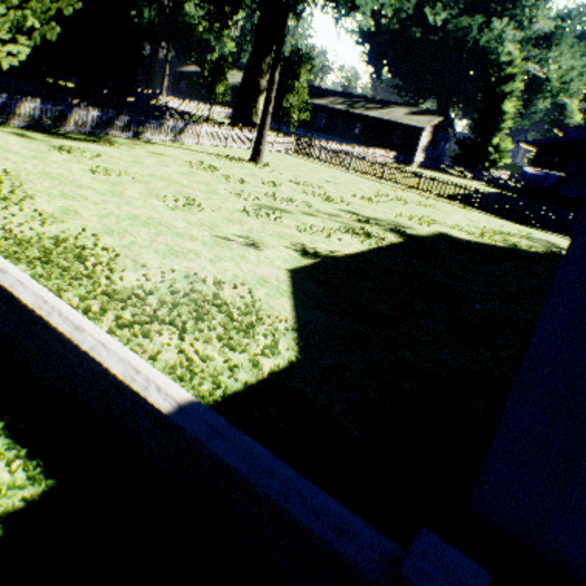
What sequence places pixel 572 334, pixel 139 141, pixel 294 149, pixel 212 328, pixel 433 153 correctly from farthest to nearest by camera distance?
1. pixel 433 153
2. pixel 294 149
3. pixel 139 141
4. pixel 212 328
5. pixel 572 334

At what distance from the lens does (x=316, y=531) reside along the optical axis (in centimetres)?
358

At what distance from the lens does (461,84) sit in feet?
204

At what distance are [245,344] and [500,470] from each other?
3596 mm

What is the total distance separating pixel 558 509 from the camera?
478 centimetres

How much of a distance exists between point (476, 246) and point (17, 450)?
17.4 meters

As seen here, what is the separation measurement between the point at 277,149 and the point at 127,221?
2486cm

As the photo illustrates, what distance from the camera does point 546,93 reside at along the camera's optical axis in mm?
66065

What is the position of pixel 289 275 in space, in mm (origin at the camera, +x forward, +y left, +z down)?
(10525, 93, -442)

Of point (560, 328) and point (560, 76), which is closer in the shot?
point (560, 328)

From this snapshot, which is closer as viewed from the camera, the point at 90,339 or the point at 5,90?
the point at 90,339

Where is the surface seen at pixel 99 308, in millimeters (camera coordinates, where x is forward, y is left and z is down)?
(7103, 2801, 173)

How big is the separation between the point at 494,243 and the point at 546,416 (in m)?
17.1

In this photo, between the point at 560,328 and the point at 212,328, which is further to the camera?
the point at 212,328

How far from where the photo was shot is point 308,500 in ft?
12.2

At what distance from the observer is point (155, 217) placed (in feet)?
39.6

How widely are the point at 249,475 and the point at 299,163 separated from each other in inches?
1157

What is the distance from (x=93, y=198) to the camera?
40.1 ft

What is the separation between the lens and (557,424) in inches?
182

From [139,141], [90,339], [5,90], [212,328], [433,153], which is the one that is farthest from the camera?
[433,153]

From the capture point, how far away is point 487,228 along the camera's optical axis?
24.1 meters

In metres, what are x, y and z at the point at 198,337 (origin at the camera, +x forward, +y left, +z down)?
(7.00, 1.33, 0.56)

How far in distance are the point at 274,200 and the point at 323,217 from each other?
1962 millimetres
